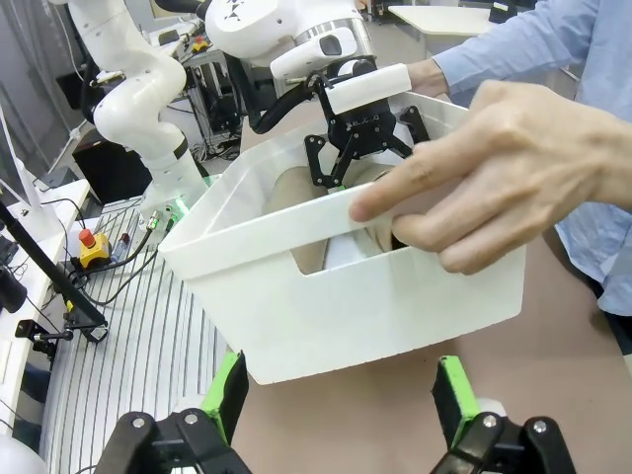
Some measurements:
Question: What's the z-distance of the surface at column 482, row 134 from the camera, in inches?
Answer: Looks like 5.7 in.

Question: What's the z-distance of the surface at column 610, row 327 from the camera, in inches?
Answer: Looks like 16.3 in.

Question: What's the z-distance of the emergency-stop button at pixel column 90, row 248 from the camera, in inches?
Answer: Looks like 31.8 in.

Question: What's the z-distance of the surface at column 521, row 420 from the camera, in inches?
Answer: Looks like 14.5 in.

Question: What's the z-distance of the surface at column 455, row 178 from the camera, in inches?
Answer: Looks like 6.4 in.

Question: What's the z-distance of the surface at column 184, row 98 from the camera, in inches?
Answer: Looks like 89.4 in.

